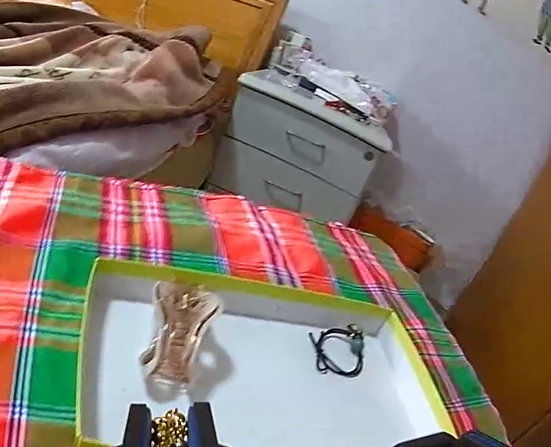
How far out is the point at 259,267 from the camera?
0.405 meters

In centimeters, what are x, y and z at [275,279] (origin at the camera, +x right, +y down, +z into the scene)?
(0.0, 5.5, 40.2)

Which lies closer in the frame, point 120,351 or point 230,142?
point 120,351

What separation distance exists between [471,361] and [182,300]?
128.6 cm

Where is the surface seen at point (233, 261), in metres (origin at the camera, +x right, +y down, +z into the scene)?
(-0.040, 0.037, 0.393)

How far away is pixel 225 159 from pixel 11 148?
65.0cm

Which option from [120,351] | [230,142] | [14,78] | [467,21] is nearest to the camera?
[120,351]

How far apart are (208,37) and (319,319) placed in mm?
959

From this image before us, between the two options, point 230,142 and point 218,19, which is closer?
point 230,142

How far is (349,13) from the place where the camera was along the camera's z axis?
1326mm

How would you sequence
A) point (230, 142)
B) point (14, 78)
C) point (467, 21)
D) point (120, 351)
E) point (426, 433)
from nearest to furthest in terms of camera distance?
point (120, 351)
point (426, 433)
point (14, 78)
point (230, 142)
point (467, 21)

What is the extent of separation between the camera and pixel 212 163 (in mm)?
1089

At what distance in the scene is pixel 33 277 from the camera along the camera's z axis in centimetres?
27.2

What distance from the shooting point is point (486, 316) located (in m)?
1.293

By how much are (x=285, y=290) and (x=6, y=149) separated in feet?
1.328

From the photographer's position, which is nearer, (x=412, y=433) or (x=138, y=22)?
(x=412, y=433)

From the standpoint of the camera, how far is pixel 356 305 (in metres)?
0.375

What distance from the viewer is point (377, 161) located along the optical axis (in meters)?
1.020

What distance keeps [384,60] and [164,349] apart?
4.560 ft

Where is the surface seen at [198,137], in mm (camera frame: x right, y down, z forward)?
(-184, -218, 1012)

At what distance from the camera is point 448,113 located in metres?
1.371

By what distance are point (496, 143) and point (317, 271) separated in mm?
1265

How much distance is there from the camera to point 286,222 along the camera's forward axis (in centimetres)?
50.8
